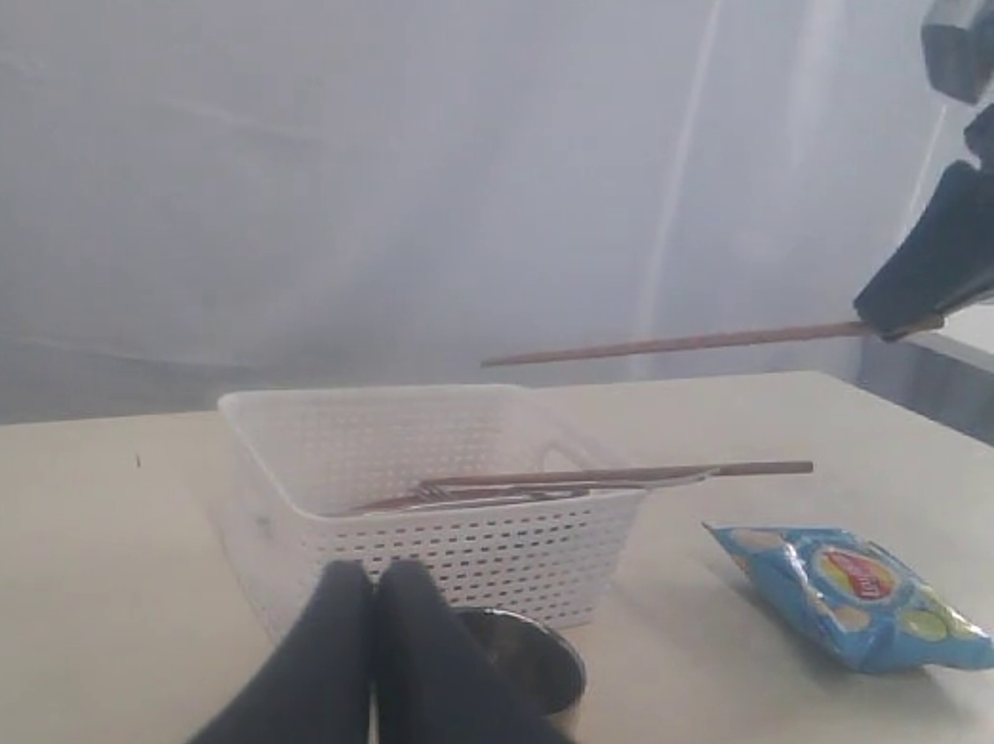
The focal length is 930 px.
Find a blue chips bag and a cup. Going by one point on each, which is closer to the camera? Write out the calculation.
Blue chips bag: at (834, 583), depth ≈ 54.3 cm
Cup: at (534, 659), depth ≈ 38.4 cm
Depths: 38.4 < 54.3
Closer: cup
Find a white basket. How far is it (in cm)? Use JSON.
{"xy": [318, 453], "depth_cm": 60.6}
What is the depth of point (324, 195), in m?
0.94
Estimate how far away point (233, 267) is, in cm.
92.0
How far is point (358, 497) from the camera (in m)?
0.62
